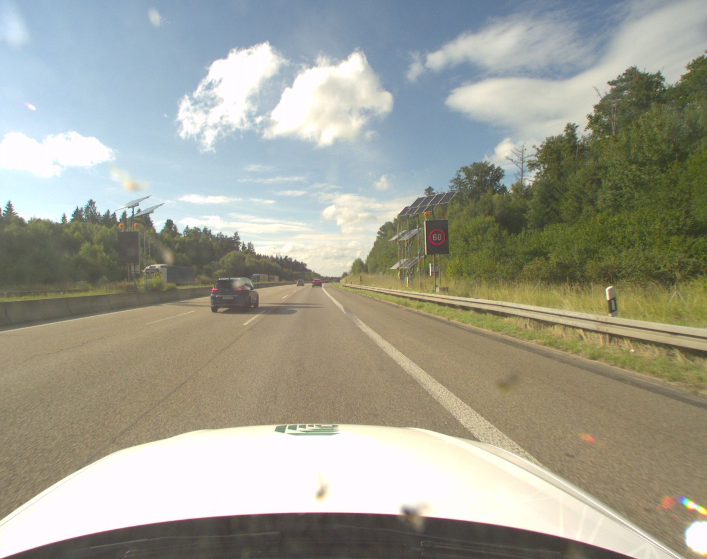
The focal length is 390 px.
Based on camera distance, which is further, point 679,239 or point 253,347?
point 679,239

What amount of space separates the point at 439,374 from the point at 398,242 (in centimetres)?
2877

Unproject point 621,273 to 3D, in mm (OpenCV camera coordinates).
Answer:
(15334, -360, 25185)

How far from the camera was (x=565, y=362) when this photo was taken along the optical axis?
7715 millimetres

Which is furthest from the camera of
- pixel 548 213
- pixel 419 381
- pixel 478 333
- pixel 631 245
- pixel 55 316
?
pixel 548 213

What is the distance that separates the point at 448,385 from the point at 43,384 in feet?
19.4

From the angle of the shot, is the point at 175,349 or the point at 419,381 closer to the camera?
the point at 419,381

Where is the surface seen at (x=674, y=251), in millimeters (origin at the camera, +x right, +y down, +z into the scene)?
(18999, -1659, 26388)

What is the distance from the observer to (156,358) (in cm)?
730

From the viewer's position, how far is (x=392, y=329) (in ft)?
38.9

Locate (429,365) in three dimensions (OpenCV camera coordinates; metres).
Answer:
(1.27, 1.48, 7.07)

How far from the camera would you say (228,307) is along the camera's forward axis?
15774 millimetres

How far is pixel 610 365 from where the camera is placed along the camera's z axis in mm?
7255

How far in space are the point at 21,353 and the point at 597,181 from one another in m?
49.9

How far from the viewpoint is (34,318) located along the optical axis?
13403 millimetres

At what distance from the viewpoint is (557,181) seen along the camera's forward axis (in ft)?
175

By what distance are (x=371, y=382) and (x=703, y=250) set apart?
91.9 feet

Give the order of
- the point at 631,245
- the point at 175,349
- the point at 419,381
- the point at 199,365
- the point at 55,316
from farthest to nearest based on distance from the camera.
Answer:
the point at 631,245, the point at 55,316, the point at 175,349, the point at 199,365, the point at 419,381

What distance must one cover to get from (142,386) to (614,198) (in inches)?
1851

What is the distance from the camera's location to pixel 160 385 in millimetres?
5333

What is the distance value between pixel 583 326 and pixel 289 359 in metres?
5.99

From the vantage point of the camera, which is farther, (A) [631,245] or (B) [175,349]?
(A) [631,245]

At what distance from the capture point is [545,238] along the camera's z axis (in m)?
35.3
